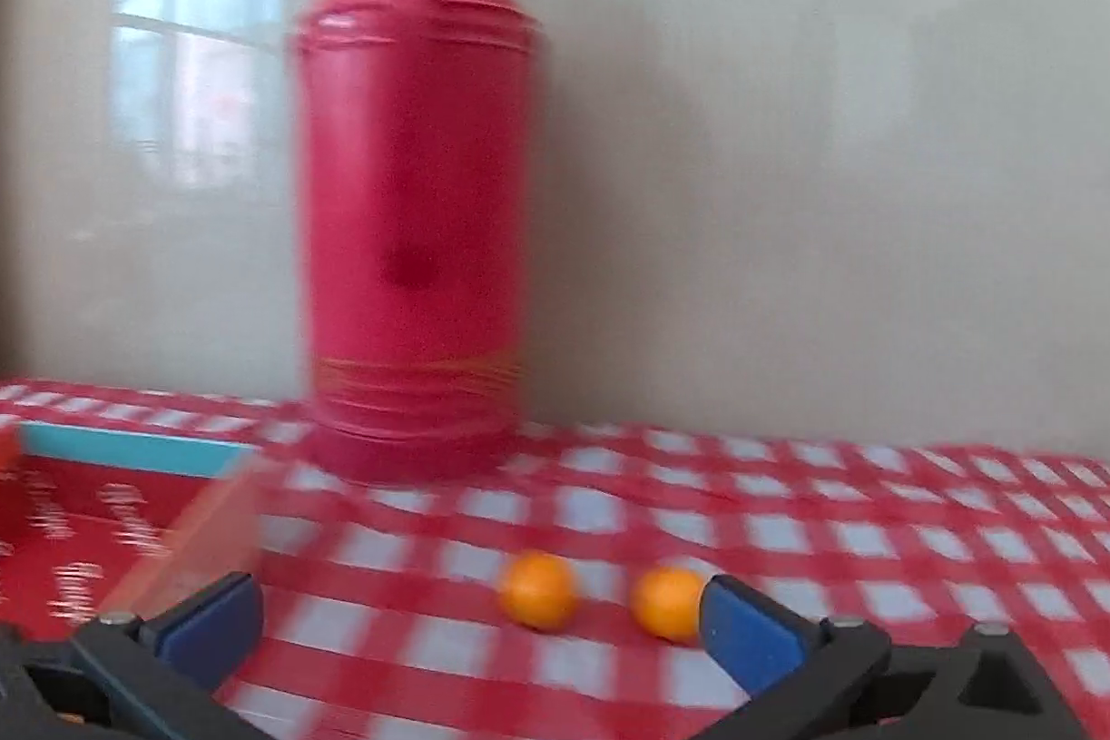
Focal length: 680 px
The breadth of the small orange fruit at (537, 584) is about 3.4 centimeters.
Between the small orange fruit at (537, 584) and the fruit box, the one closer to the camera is the small orange fruit.
